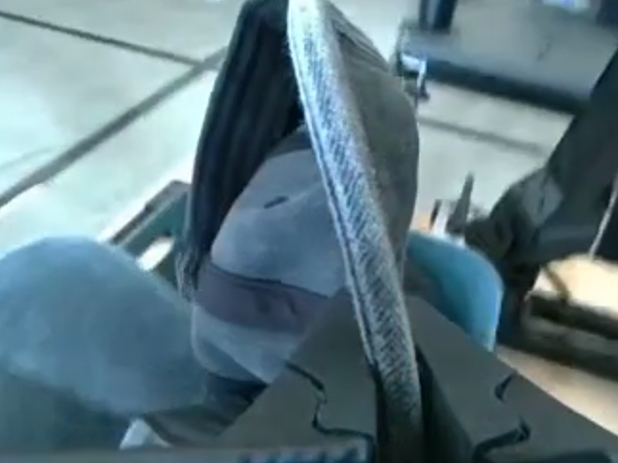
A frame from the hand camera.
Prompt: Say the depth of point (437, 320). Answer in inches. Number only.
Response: 3.7

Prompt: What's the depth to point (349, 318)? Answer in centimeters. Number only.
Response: 9.2

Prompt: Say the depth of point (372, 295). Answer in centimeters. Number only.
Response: 8.0

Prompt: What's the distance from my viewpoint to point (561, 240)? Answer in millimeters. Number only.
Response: 488

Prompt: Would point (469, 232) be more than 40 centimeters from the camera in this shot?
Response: yes

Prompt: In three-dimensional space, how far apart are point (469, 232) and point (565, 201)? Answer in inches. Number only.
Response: 4.2

